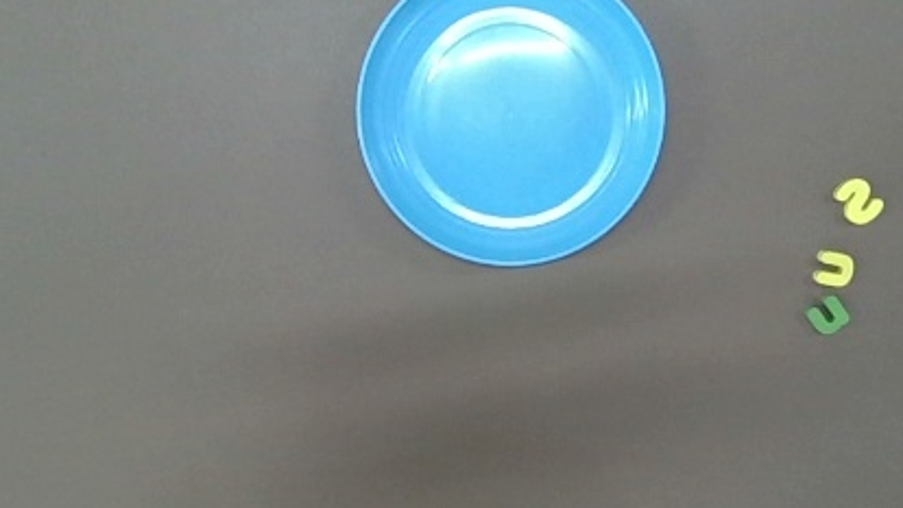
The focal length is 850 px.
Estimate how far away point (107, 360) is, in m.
0.589
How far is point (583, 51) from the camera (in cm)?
55.0
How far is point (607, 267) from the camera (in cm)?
58.2
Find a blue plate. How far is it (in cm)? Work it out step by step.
Pixel: (511, 88)
Endpoints: (358, 110), (664, 110)
Apparent size = 664 - 358 = 306 px
Actual size ~ 19.6 cm
Depth = focal length * actual size / apparent size = 850 * 19.6 / 306 = 54.4 cm
